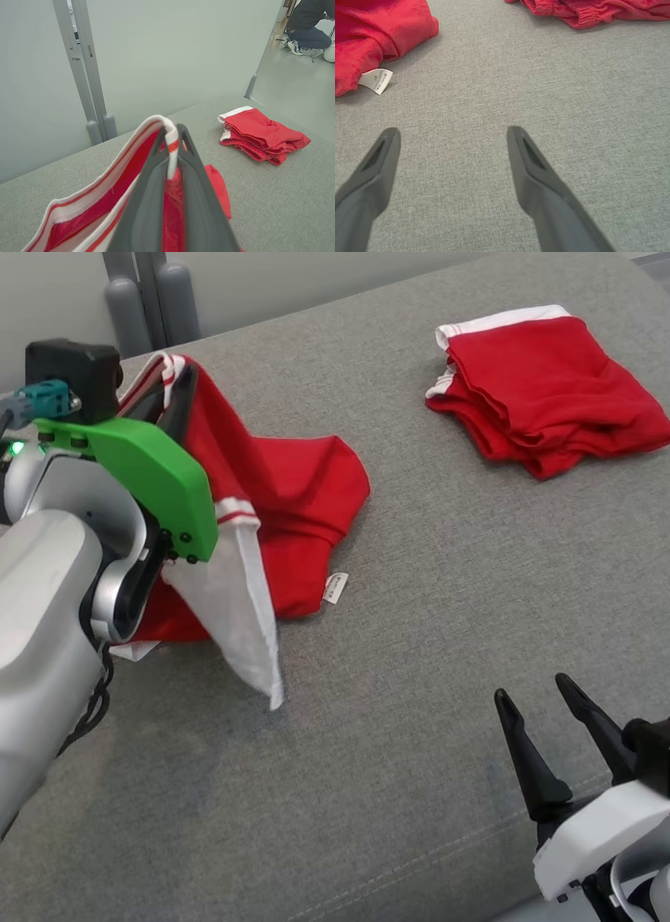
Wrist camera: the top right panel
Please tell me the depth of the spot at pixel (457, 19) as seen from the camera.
13.2 inches

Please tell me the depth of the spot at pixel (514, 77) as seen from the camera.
10.0 inches

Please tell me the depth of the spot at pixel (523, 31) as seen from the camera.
12.0 inches

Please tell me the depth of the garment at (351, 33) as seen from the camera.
9.2 inches

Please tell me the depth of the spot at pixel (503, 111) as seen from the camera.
9.0 inches

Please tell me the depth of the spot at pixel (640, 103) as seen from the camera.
9.3 inches

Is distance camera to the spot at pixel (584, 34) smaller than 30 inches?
yes

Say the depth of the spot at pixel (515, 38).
11.7 inches

